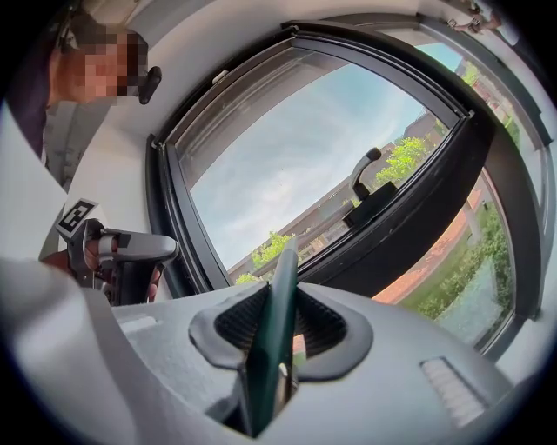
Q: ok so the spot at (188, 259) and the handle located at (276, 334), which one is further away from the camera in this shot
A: the spot at (188, 259)
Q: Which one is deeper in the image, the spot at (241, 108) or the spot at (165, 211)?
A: the spot at (241, 108)
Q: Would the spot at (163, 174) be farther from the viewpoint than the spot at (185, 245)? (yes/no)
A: yes
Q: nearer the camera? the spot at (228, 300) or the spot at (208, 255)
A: the spot at (228, 300)
